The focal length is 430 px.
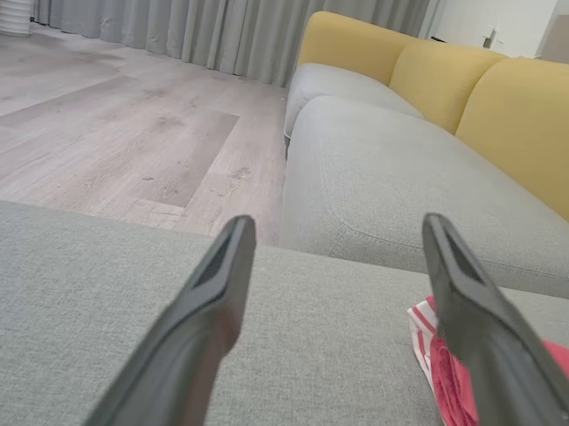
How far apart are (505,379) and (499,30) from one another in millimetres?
2445

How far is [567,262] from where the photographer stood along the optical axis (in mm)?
625

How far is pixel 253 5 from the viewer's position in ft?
11.197

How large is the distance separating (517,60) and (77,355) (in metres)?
1.590

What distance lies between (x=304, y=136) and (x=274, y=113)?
1.553 meters

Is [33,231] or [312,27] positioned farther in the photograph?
[312,27]

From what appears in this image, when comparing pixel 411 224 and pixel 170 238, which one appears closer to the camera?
pixel 170 238

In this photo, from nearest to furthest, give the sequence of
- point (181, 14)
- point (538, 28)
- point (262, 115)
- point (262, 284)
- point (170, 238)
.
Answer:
point (262, 284), point (170, 238), point (538, 28), point (262, 115), point (181, 14)

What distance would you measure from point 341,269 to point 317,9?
3461mm

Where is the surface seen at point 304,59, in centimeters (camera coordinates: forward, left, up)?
(279.6, -13.3, 102.1)

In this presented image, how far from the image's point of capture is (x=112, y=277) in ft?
1.051

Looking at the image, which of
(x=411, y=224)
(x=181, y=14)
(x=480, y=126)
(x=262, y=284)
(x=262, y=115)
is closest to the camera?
(x=262, y=284)

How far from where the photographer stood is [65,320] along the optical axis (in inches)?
10.61

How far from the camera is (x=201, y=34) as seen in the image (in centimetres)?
351.4

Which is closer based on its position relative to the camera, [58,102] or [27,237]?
[27,237]

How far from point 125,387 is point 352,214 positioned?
571mm

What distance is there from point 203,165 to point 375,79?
5.249ft

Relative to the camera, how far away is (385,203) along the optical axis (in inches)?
25.51

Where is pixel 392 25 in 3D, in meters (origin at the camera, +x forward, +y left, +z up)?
(3.442, -0.906, 1.582)

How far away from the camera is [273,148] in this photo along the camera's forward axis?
1.955 meters

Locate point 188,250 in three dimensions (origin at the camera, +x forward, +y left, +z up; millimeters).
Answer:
(387, 83, -32)

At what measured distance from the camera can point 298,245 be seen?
68.0 cm

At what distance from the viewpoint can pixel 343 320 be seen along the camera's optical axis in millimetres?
321
